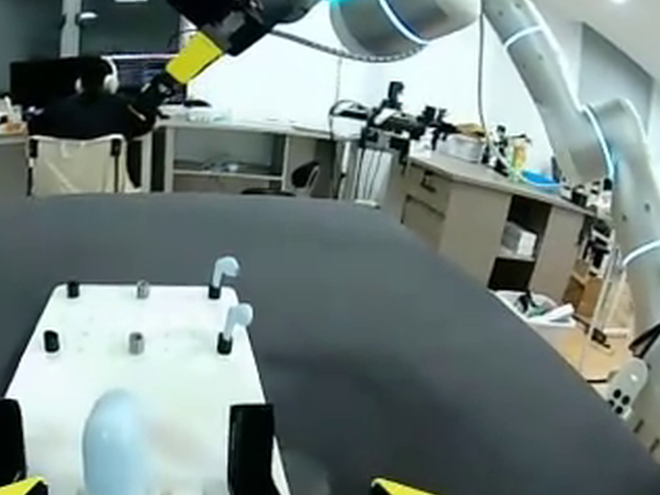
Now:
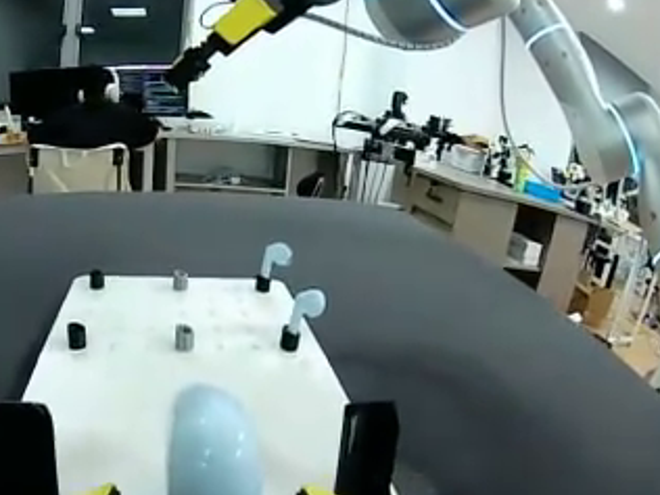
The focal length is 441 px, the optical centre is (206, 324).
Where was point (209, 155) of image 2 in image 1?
[208, 143]
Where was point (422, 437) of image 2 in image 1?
[328, 433]
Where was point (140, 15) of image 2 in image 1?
[142, 0]
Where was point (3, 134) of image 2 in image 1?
[3, 124]
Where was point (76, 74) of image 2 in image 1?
[75, 64]
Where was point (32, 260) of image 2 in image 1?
[21, 268]
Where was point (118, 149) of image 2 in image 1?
[115, 140]
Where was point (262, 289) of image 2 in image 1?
[213, 296]
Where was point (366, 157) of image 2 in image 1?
[362, 145]
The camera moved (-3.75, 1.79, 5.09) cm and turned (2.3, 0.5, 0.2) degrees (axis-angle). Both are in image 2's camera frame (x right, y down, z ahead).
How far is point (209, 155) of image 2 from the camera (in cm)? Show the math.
In image 1: (208, 143)
Lens distortion: too large to triangulate
Depth ≈ 261.3 cm
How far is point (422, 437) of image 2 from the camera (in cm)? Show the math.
In image 1: (328, 433)
Lens distortion: too large to triangulate
Depth ≈ 19.5 cm
